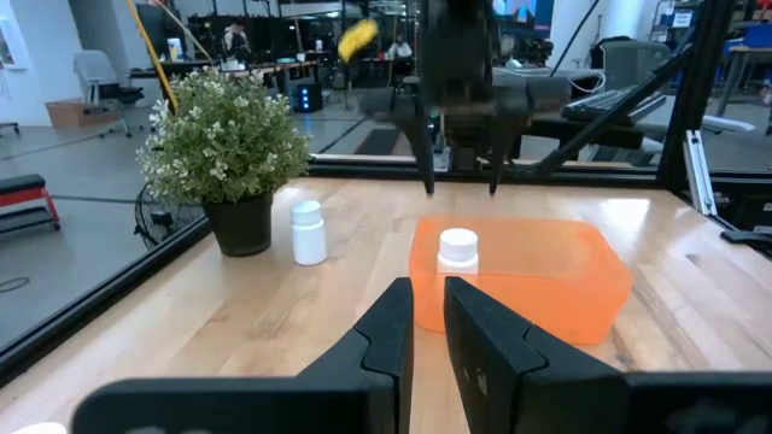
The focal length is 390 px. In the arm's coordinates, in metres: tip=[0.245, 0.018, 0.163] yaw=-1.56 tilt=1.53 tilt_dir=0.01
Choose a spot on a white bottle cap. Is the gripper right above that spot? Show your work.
White bottle cap: pixel (306, 210)
Going straight down, the gripper lands: below the picture
Gap right in the picture ~ -0.106 m
Gap up in the picture ~ 0.320 m
Picture right, in the arm's axes = (cos(yaw), sin(yaw)) = (cos(-1.56), sin(-1.56)) = (0.011, -1.000)
Picture up, in the arm's axes = (-sin(yaw), cos(yaw)) = (1.000, 0.011)
Move = gap right * picture right + gap up * picture up = -0.106 * (0.011, -1.000) + 0.320 * (1.000, 0.011) = (0.319, 0.110) m
Goal = tip + move = (0.245, 0.018) + (0.319, 0.110) = (0.564, 0.128) m
Length of the move = sqrt(0.319**2 + 0.110**2) = 0.337 m
Lined up (within 0.02 m)? 0.337 >= 0.02, so no
